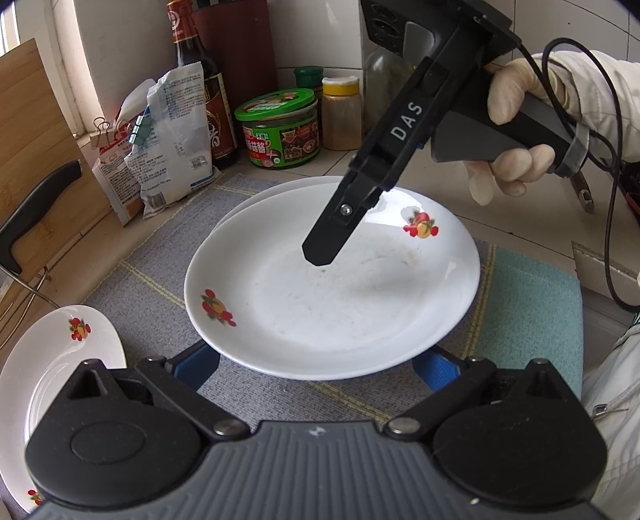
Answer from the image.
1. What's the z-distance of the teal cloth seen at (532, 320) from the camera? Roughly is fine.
The camera is 18 cm from the teal cloth seen at (532, 320).
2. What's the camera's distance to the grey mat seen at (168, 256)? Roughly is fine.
Approximately 27 cm.
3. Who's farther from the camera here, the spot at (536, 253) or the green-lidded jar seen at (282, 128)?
The green-lidded jar seen at (282, 128) is more distant.
